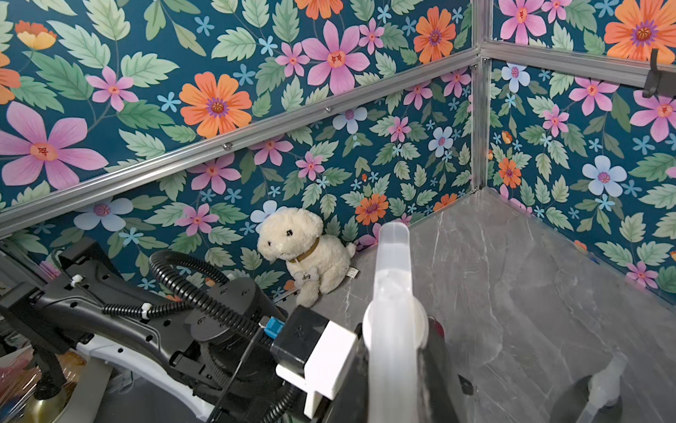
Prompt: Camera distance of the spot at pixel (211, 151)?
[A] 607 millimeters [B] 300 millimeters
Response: [A] 607 millimeters

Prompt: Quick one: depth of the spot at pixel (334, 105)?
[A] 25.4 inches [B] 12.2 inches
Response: [A] 25.4 inches

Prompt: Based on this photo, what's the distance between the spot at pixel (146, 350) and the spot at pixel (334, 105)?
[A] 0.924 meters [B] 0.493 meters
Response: [B] 0.493 meters

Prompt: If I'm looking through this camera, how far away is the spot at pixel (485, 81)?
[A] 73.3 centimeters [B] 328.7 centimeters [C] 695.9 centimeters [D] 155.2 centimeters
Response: [A] 73.3 centimeters

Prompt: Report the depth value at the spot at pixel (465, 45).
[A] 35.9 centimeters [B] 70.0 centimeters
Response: [B] 70.0 centimeters

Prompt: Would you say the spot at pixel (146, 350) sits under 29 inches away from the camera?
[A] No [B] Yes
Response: [B] Yes

